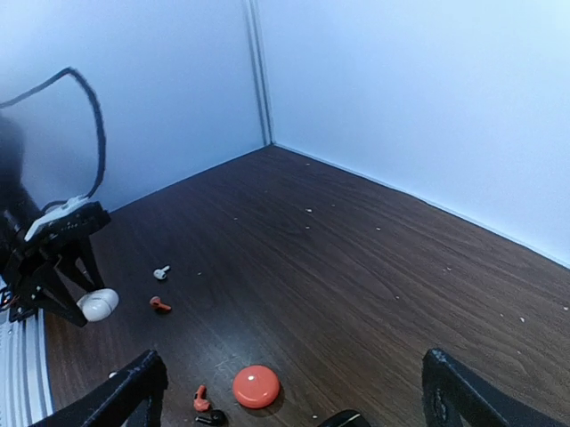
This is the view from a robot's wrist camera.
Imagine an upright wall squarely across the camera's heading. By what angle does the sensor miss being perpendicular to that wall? approx. 57°
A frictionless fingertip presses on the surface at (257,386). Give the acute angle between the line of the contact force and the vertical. approx. 4°
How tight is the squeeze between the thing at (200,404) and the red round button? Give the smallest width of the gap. approx. 2.9 centimeters
